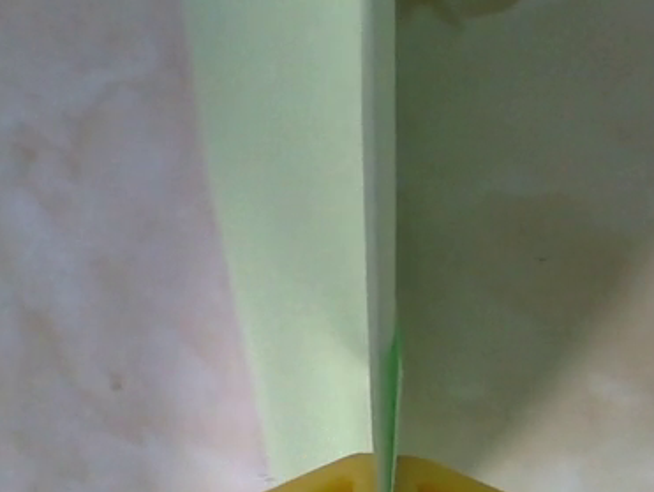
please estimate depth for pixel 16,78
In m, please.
0.192 metres
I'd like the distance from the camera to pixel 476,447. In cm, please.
12.8 centimetres
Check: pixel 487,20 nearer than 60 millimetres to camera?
No
